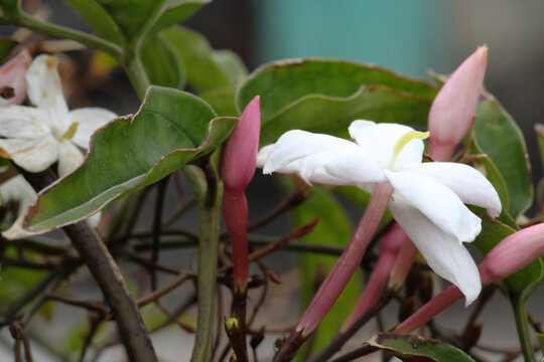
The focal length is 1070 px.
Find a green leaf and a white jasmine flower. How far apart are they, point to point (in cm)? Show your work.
Green leaf: at (131, 157), depth ≈ 18.1 cm
White jasmine flower: at (409, 181), depth ≈ 17.1 cm
Offset across the image ≈ 4.6 cm
Depth offset = 18.1 − 17.1 = 1.0 cm
Distance = √(offset across the image² + depth offset²) = √(4.6² + 1.0²) = 4.7 cm
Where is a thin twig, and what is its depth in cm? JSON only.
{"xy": [157, 226], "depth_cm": 24.3}
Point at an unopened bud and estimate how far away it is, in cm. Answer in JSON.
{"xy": [456, 106], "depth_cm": 19.8}
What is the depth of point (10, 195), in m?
0.233
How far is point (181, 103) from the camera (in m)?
0.190
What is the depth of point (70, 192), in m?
0.170
